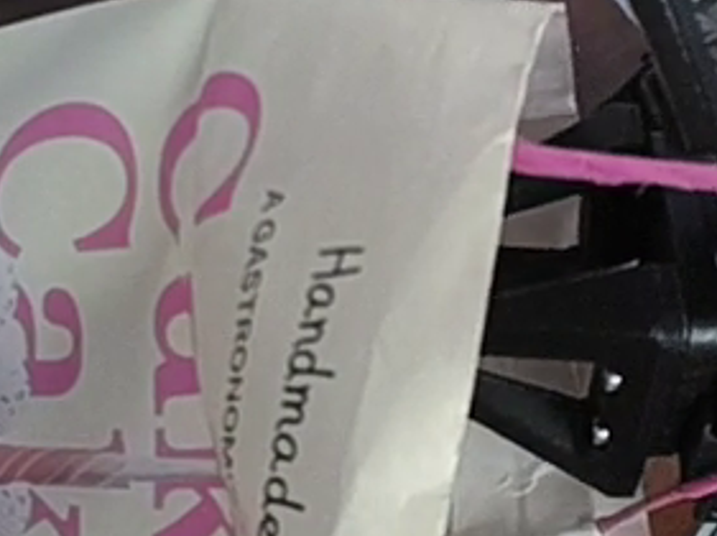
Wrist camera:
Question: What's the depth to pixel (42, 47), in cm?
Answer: The depth is 16.7 centimetres.

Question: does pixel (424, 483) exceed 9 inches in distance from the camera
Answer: No

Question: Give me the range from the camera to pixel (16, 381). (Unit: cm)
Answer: Roughly 15.1 centimetres.

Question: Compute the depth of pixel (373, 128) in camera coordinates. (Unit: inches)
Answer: Its depth is about 4.7 inches.

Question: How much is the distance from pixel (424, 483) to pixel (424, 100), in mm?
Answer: They're about 52 millimetres apart.

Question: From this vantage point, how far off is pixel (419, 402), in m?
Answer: About 0.099 metres from the camera.

